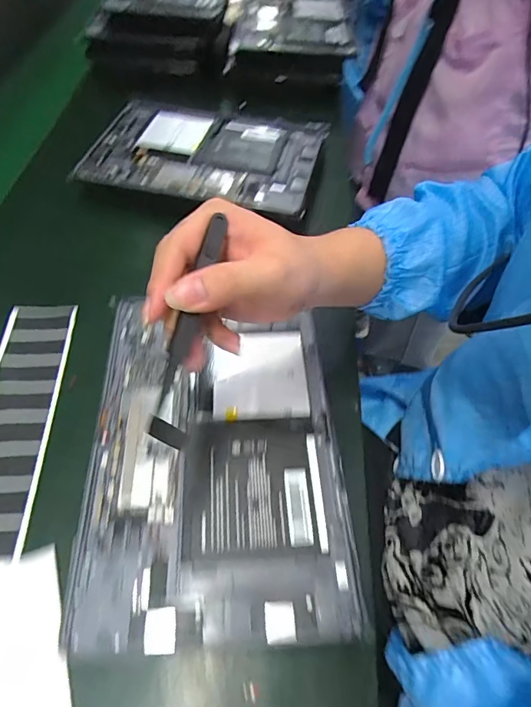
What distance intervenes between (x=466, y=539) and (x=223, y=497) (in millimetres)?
160

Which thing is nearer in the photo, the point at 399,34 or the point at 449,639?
the point at 449,639

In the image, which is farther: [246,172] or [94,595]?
[246,172]

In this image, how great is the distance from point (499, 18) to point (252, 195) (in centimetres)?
33.2

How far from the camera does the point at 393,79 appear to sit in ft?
1.937

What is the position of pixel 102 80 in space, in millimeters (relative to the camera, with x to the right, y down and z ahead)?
(-241, -405, 650)

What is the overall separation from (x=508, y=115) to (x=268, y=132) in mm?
295

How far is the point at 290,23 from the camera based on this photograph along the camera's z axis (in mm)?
677

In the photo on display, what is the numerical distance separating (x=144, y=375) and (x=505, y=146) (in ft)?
1.788

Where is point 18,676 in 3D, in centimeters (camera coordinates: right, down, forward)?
(-14.1, 18.5, 25.1)

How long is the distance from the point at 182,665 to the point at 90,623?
0.059 metres

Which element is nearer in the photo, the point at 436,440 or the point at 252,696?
the point at 252,696

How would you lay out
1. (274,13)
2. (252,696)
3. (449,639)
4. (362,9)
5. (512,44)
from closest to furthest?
(252,696) < (449,639) < (512,44) < (274,13) < (362,9)

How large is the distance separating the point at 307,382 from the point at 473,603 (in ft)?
0.596

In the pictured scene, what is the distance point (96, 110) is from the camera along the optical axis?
69.7cm

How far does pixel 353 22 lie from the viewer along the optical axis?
1119 mm

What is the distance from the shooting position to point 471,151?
57.6 cm

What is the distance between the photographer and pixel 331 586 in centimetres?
26.0

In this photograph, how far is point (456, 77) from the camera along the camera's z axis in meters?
0.538

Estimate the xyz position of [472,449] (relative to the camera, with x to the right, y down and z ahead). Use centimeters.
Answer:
(13.0, 6.1, 27.6)

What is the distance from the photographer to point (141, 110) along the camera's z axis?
22.72 inches

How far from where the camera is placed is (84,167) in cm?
49.7

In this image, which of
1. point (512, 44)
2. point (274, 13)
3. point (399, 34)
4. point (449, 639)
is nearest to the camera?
point (449, 639)
